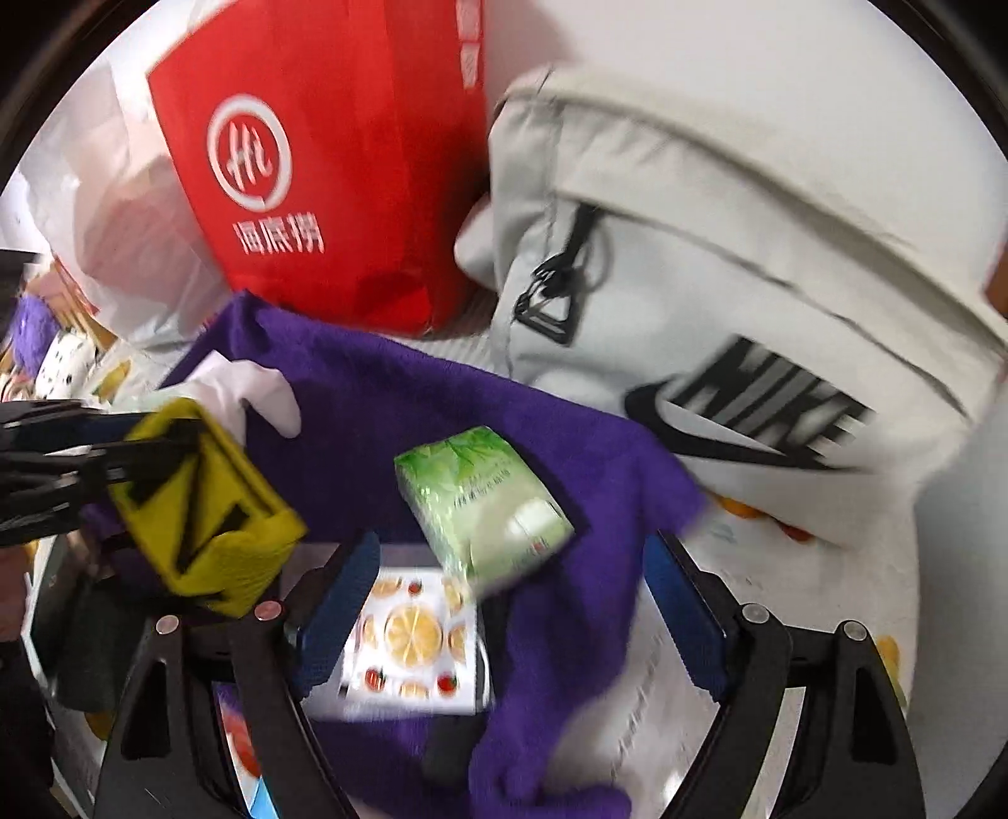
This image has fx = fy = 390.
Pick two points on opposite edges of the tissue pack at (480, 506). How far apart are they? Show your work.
Physical size ~ 7.3 cm
Endpoints: (438, 441), (525, 575)
Apparent size = sqrt((525 - 438)**2 + (575 - 441)**2) = 160 px
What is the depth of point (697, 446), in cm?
16.7
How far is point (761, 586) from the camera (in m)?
0.17
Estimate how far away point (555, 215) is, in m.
0.15
